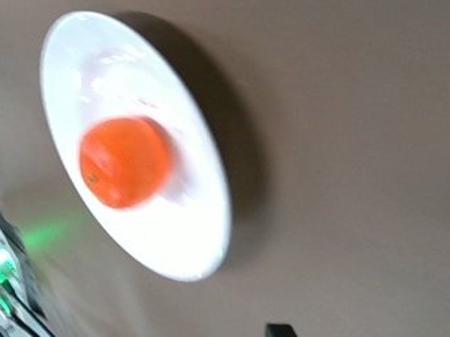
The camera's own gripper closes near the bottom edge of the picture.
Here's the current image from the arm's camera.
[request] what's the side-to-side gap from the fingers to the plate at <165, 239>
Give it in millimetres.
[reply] right by 27 mm
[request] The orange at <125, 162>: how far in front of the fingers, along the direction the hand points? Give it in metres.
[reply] 0.223 m
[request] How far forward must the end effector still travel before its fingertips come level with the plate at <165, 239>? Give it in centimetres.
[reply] 26.8 cm
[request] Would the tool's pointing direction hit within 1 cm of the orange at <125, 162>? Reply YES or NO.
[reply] NO
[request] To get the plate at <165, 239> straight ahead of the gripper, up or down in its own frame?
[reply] down
